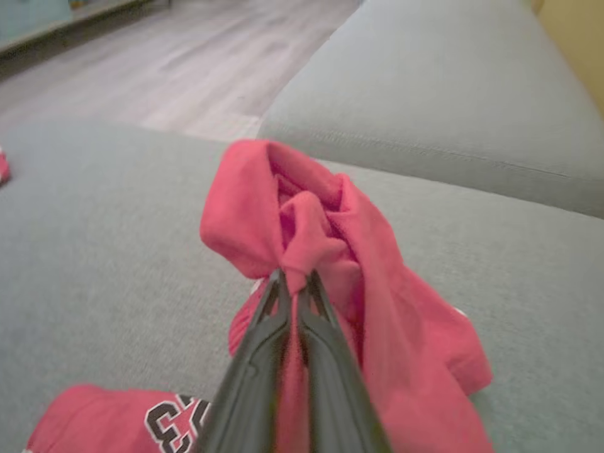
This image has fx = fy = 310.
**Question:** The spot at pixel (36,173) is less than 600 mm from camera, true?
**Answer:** Yep.

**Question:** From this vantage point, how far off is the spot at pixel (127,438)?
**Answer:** The camera sees the spot at pixel (127,438) at a depth of 137 mm.

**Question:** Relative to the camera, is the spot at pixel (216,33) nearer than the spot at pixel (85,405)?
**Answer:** Nope.

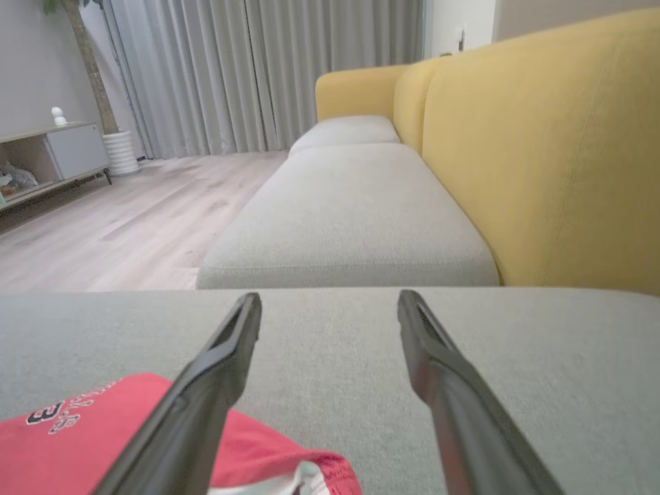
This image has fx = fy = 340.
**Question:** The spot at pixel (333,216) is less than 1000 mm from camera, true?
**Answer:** Yep.

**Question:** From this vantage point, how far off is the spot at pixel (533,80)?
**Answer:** The camera sees the spot at pixel (533,80) at a depth of 553 mm.

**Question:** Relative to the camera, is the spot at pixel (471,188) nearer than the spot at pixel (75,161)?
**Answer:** Yep.

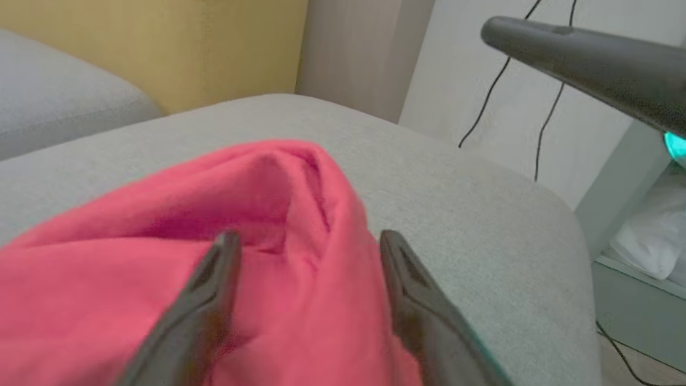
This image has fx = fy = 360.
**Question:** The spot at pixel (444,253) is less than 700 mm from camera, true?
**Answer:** Yep.

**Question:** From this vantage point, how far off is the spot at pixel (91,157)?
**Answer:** The camera sees the spot at pixel (91,157) at a depth of 308 mm.

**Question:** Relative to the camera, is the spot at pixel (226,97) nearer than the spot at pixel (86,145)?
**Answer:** Nope.

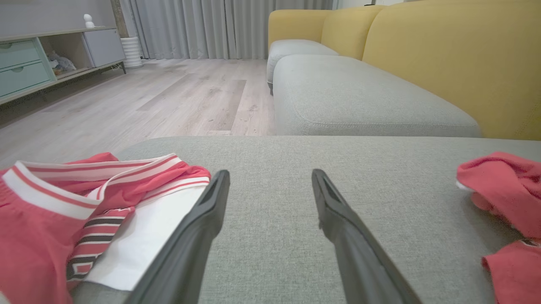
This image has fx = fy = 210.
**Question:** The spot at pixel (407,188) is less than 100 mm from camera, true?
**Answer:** Nope.

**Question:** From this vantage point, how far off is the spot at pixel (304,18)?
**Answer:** The camera sees the spot at pixel (304,18) at a depth of 2401 mm.

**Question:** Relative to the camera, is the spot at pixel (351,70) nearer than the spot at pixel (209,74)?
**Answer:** Yep.

